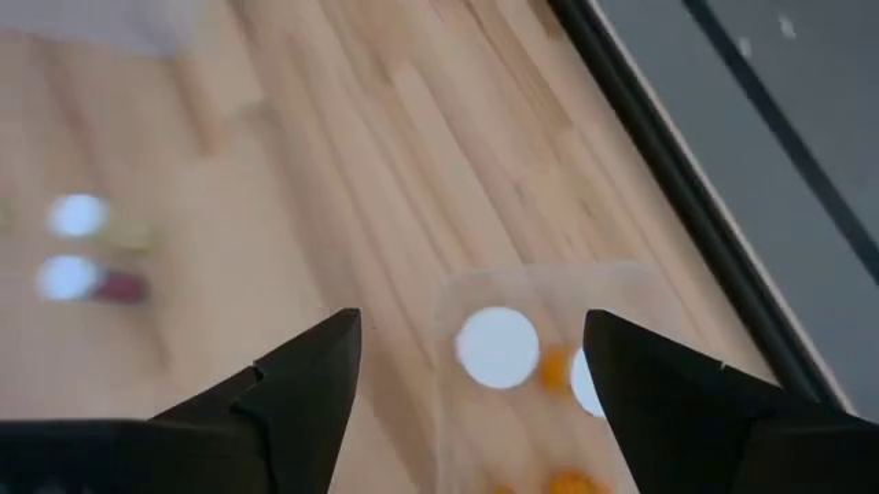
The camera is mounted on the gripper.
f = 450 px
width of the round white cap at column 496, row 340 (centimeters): 4.8
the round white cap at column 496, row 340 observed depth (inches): 10.3
